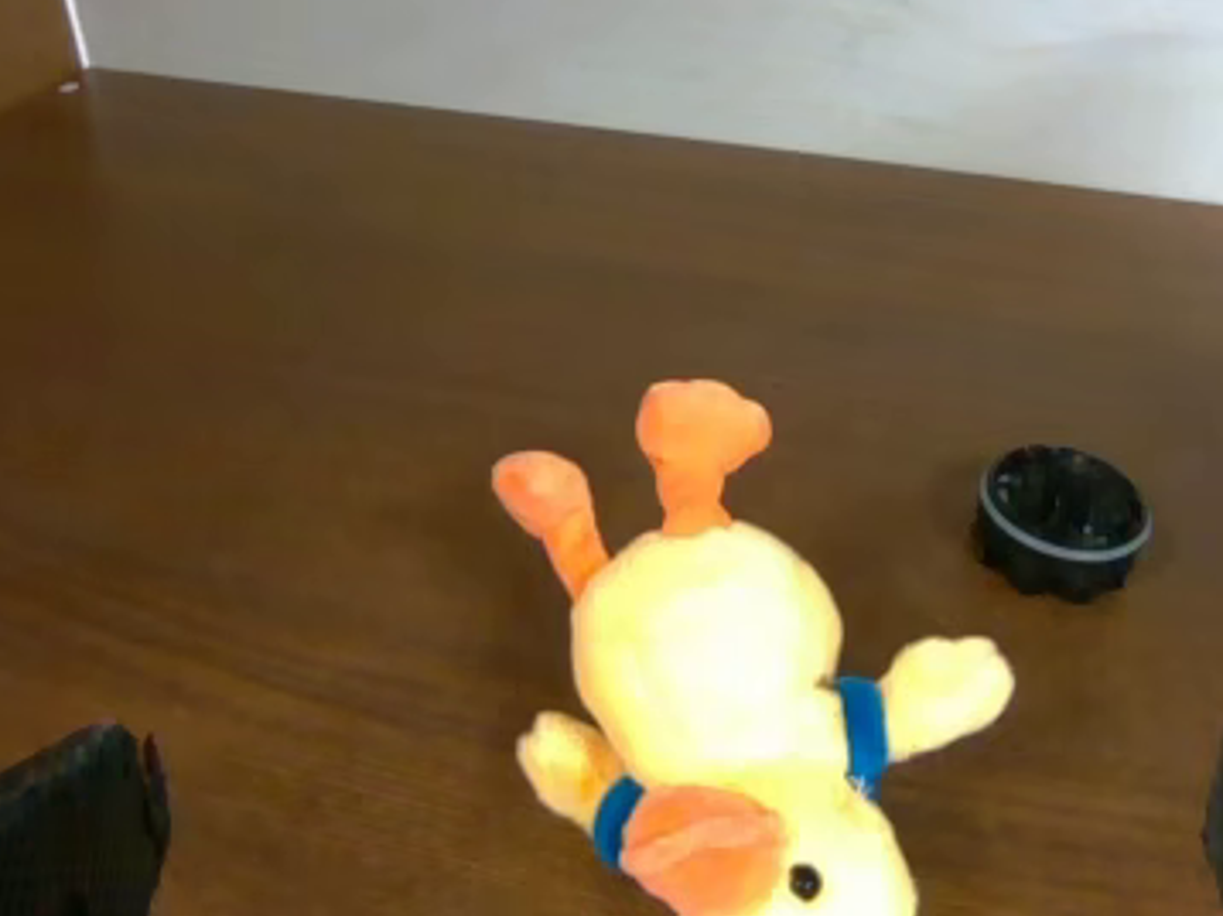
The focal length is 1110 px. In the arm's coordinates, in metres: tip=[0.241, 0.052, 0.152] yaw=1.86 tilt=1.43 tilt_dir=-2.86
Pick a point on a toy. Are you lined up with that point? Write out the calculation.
Toy: pixel (715, 787)
Where the gripper would land, going straight down: below the image
Gap right in the image ≈ 0.010 m
Gap up in the image ≈ 0.085 m
Image right, in the arm's axes = (cos(yaw), sin(yaw)) = (cos(1.86), sin(1.86)) = (-0.285, 0.958)
Image up, in the arm's axes = (-sin(yaw), cos(yaw)) = (-0.958, -0.285)
Move = gap right × image right + gap up × image up = 0.010 × (-0.285, 0.958) + 0.085 × (-0.958, -0.285) = (-0.084, -0.015) m
Target = tip + move = (0.241, 0.052) + (-0.084, -0.015) = (0.157, 0.037) m
Distance to move = √((-0.084)² + (-0.015)²) = 0.085 m
Lined up (within 0.02 m)? 0.085 ≥ 0.02, so no
